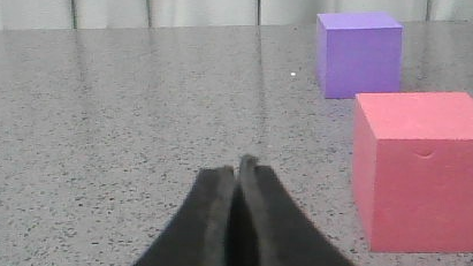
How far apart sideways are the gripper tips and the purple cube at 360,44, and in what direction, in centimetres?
Just about 10.6cm to the right.
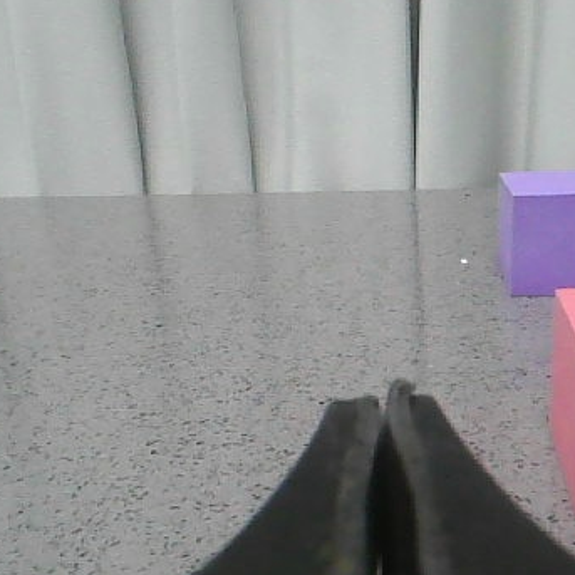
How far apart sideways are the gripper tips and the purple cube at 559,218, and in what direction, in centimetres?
Just about 10.3cm to the right.
